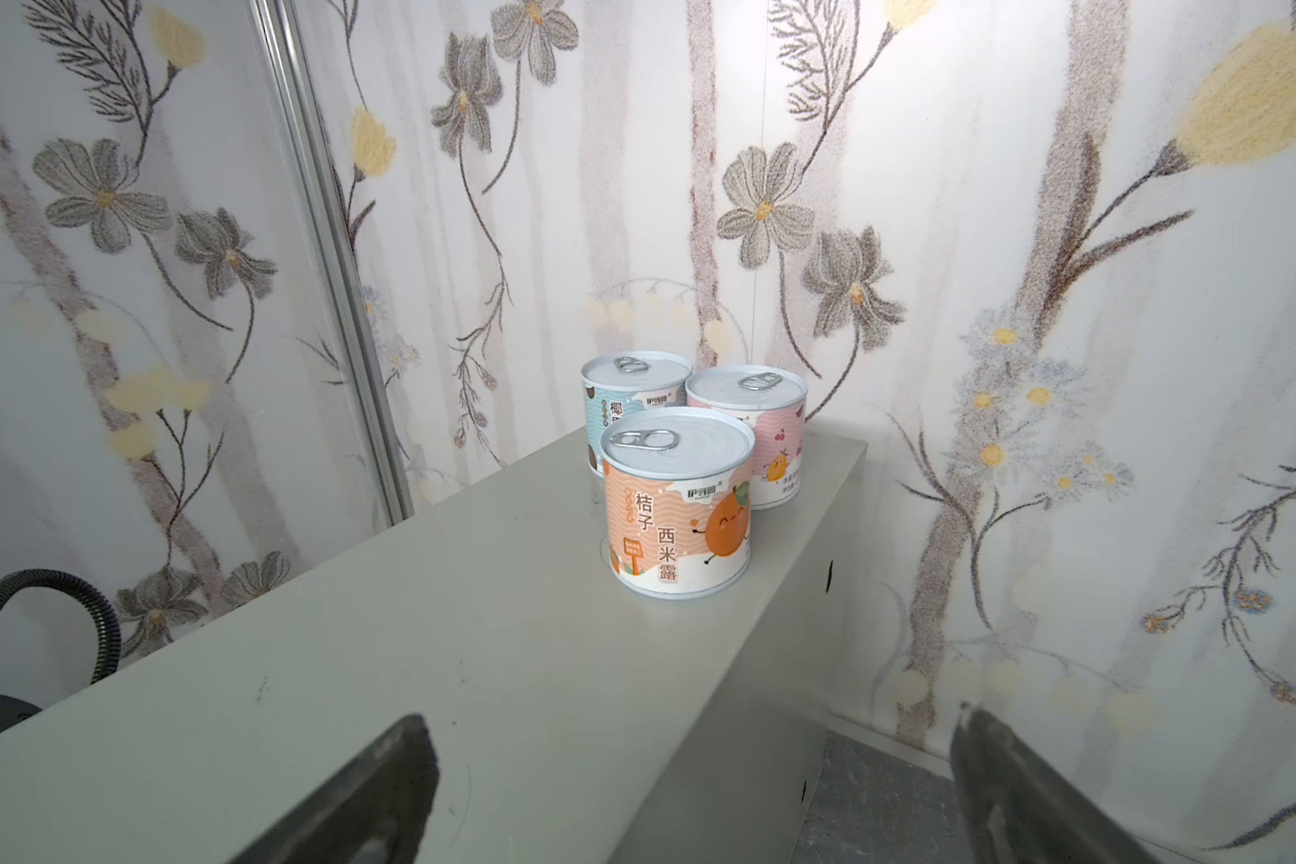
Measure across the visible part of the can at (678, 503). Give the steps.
Real size: about 6.6 cm
Edges: (606, 503), (749, 503)
Size in pixels = 749 - 606 = 143 px
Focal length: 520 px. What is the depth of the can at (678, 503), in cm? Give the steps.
Depth = focal length * real size / size in pixels = 520 * 6.6 / 143 = 24.0 cm
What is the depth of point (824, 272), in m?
0.481
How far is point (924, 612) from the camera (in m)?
0.546
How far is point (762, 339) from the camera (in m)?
0.529
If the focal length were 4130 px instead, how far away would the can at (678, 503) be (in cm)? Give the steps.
Depth = focal length * real size / size in pixels = 4130 * 6.6 / 143 = 190.6 cm
